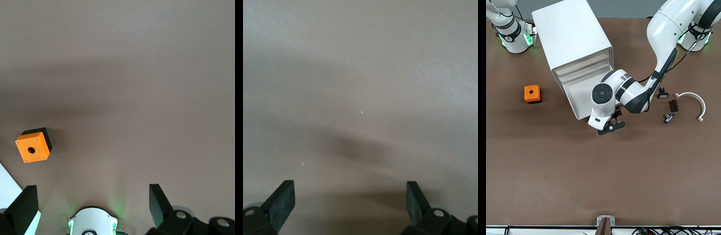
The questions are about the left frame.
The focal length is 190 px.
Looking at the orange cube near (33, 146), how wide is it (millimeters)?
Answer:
Around 90 mm
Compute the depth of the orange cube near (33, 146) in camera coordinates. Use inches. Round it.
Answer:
Around 21 in
